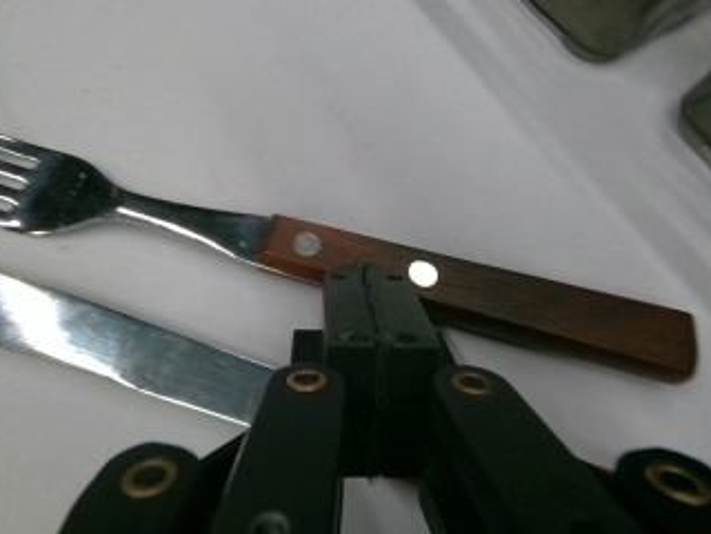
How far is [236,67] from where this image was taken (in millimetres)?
136

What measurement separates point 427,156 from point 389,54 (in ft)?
0.12

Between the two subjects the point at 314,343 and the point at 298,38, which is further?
the point at 298,38

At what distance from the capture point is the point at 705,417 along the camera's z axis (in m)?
0.11

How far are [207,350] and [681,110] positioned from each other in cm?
14.0

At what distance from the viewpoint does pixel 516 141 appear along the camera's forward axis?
13.5cm

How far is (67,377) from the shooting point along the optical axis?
10.2 cm

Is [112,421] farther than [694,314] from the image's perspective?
No

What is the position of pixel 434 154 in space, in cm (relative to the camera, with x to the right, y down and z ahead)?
(2.1, -3.0, 13.1)

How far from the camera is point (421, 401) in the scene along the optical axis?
0.07 meters

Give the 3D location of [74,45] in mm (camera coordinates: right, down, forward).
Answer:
(-83, -65, 135)

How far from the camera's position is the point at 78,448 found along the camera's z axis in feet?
0.32

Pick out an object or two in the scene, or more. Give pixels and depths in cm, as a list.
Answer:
- fork [176,223]: 11.3 cm

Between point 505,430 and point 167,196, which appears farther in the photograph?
point 167,196

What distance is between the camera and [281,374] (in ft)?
0.23

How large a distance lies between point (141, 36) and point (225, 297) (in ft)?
0.28

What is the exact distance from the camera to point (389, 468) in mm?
77
